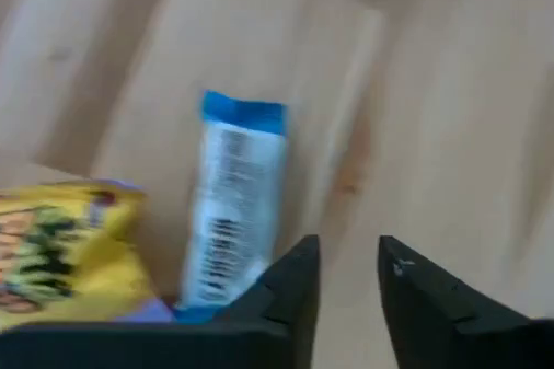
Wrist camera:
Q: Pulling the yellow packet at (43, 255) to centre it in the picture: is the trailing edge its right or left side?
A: Left.
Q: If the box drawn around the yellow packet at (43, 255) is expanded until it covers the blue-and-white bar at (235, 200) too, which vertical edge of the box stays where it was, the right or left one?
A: Left.
